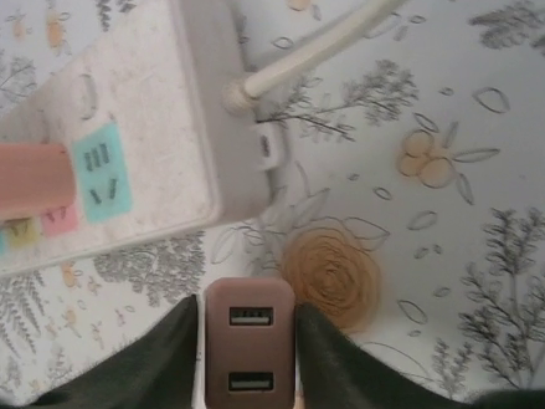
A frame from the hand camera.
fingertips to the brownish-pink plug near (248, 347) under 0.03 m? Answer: yes
